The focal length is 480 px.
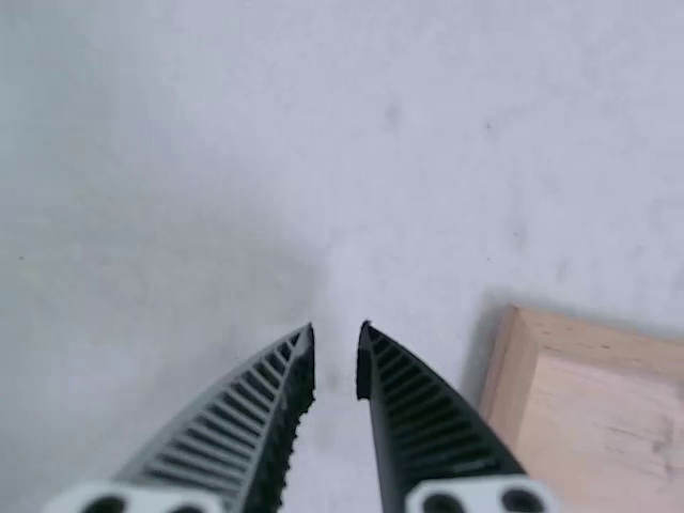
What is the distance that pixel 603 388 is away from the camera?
0.142m

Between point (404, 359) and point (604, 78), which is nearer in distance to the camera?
point (404, 359)

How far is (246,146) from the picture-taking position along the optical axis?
141 mm

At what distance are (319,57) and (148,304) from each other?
0.288ft

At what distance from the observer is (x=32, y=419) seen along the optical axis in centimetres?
14.5

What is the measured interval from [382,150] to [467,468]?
90mm

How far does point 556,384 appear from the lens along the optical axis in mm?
143

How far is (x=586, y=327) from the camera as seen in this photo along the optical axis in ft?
0.446

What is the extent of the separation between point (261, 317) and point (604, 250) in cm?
10.3

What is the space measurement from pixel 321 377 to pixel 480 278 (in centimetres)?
5.6

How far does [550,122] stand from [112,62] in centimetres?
12.8

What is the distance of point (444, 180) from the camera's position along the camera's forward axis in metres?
0.141

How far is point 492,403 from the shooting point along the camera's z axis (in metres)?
0.138

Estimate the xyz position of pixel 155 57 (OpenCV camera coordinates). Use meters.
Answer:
(-0.054, -0.058, 0.140)

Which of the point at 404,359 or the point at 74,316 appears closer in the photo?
the point at 404,359

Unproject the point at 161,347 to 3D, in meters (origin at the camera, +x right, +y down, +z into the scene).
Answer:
(-0.053, 0.027, 0.144)

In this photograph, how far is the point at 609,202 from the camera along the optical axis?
14.2 cm

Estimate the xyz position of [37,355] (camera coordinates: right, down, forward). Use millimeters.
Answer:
(-90, 29, 144)

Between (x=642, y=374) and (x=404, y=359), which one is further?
(x=642, y=374)

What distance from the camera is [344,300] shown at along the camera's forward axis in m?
0.143
